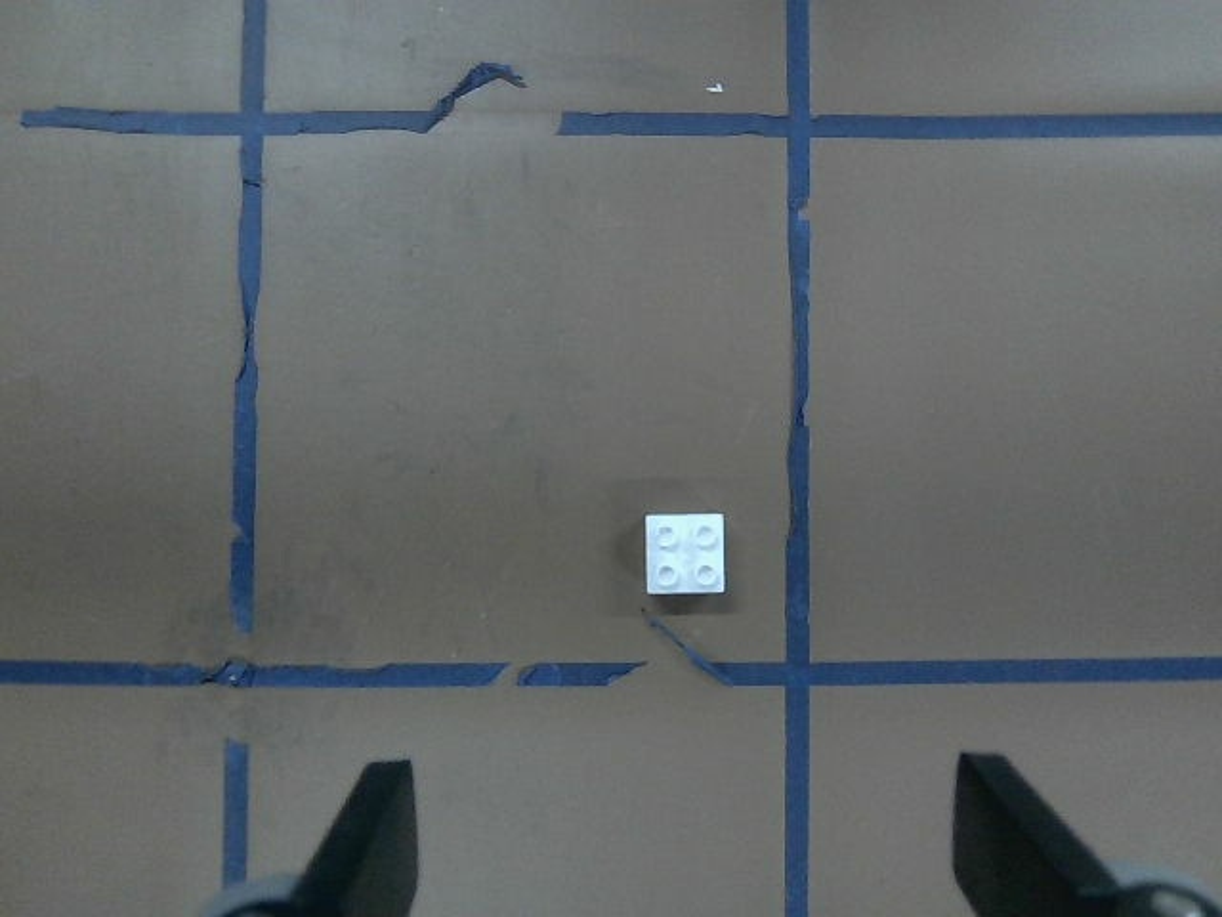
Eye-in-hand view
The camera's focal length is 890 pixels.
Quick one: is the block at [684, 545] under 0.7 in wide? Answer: no
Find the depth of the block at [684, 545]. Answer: Roughly 35.9 cm.
